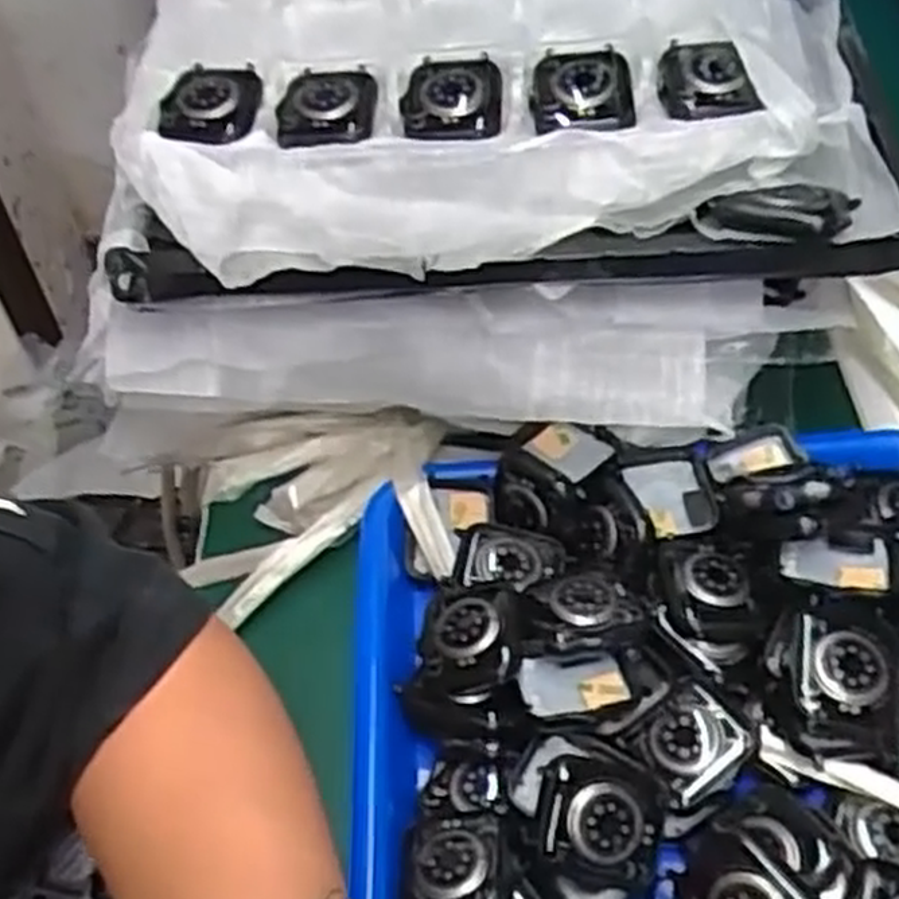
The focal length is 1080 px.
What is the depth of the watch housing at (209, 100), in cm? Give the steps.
Edge pixels: (159, 105), (259, 105)
Actual size ≈ 4.2 cm
Size in pixels = 259 - 159 = 100 px
Distance = focal length × actual size / size in pixels = 1080 × 4.2 / 100 = 45.4 cm
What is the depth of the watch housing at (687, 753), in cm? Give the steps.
Edge pixels: (670, 807), (751, 733)
Actual size ≈ 3.9 cm
Size in pixels = √((751 - 670)² + (807 - 733)²) = 110 px
Distance = focal length × actual size / size in pixels = 1080 × 3.9 / 110 = 38.3 cm
